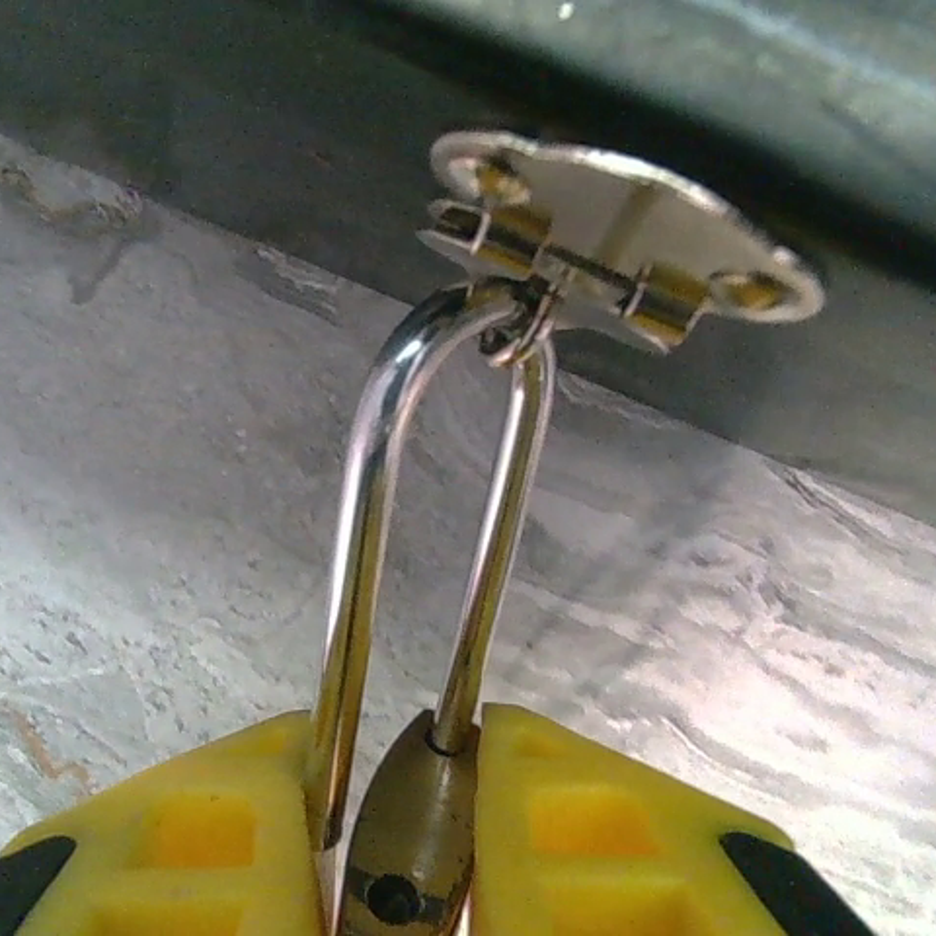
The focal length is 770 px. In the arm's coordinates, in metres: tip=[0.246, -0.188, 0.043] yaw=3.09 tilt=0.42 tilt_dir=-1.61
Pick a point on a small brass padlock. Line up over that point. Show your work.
Small brass padlock: pixel (418, 845)
Going straight down, the gripper lands at: (388, 757)
Gap right in the image ≈ 0.003 m
Gap up in the image ≈ -0.004 m
Image right, in the arm's axes = (cos(yaw), sin(yaw)) = (cos(3.09), sin(3.09)) = (-0.999, 0.052)
Image up, in the arm's axes = (-sin(yaw), cos(yaw)) = (-0.052, -0.999)
Move = gap right * image right + gap up * image up = 0.003 * (-0.999, 0.052) + (-0.004) * (-0.052, -0.999) = (-0.003, 0.004) m
New position = tip + move = (0.246, -0.188) + (-0.003, 0.004) = (0.243, -0.184) m
Distance to move = sqrt((-0.003)^2 + 0.004^2) = 0.005 m
Lined up to begin with (within 0.02 m)? 0.005 < 0.02, so yes
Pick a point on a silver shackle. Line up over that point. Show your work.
Silver shackle: pixel (373, 490)
Going straight down, the gripper lands at: (388, 757)
Gap right in the image ≈ -0.002 m
Gap up in the image ≈ 0.034 m
Image right, in the arm's axes = (cos(yaw), sin(yaw)) = (cos(3.09), sin(3.09)) = (-0.999, 0.052)
Image up, in the arm's axes = (-sin(yaw), cos(yaw)) = (-0.052, -0.999)
Move = gap right * image right + gap up * image up = -0.002 * (-0.999, 0.052) + 0.034 * (-0.052, -0.999) = (0.000, -0.034) m
New position = tip + move = (0.246, -0.188) + (0.000, -0.034) = (0.246, -0.222) m
Distance to move = sqrt(0.000^2 + (-0.034)^2) = 0.034 m
Lined up to begin with (within 0.02 m)? 0.034 >= 0.02, so no
